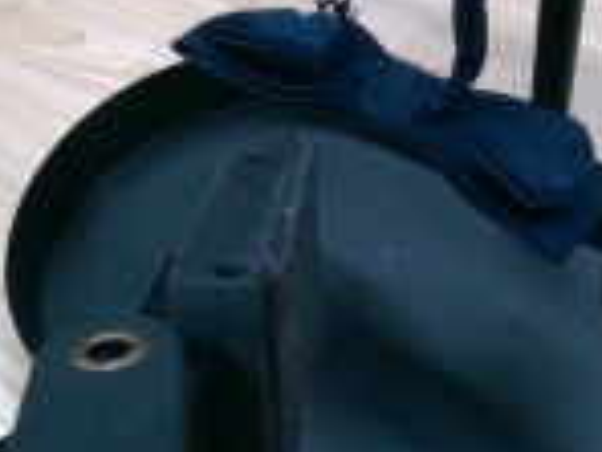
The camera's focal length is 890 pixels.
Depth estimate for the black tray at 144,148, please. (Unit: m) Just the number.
0.348

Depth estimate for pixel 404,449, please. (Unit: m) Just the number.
0.261

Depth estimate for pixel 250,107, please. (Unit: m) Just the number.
0.354

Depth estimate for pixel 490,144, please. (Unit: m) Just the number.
0.218

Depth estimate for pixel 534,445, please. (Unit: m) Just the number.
0.256

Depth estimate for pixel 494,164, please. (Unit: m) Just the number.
0.215

